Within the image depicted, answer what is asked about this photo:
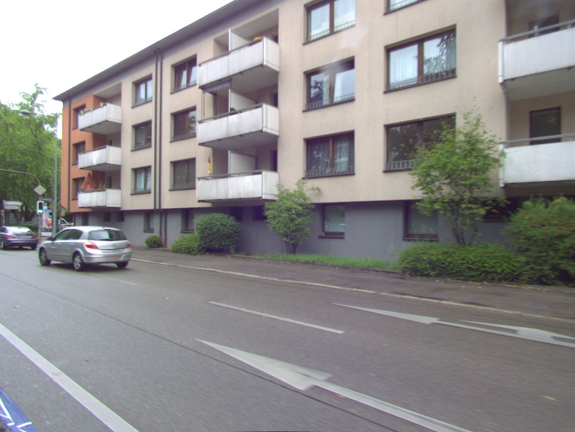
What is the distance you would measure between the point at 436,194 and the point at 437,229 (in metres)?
1.58

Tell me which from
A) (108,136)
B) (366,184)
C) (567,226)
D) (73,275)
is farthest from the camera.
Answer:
(108,136)

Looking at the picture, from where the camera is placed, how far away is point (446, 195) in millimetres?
9848

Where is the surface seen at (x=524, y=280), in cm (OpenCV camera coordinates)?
(632, 167, 971)

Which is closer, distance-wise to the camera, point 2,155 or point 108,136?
point 108,136

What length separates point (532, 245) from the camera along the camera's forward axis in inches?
345

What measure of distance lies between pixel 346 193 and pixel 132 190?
15.7m

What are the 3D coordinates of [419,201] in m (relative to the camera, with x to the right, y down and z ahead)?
(4.62, -0.49, 12.72)

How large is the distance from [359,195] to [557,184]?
5809 mm

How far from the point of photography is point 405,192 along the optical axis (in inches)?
485

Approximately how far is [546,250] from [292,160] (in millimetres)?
9410

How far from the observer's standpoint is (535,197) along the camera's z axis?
10451 mm

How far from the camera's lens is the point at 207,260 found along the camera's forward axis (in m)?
15.2

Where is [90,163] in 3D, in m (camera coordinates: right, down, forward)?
(-13.66, -3.54, 24.56)

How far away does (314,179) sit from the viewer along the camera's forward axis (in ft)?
47.7

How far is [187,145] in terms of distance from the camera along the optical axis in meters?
19.6

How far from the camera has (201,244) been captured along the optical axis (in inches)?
680

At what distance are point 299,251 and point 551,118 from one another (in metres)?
9.68

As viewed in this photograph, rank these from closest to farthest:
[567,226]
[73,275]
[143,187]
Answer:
1. [567,226]
2. [73,275]
3. [143,187]

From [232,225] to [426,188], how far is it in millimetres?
8816

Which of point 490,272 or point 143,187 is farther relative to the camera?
point 143,187

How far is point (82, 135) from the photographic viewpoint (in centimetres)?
2763

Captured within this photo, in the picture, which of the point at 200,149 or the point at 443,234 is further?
the point at 200,149
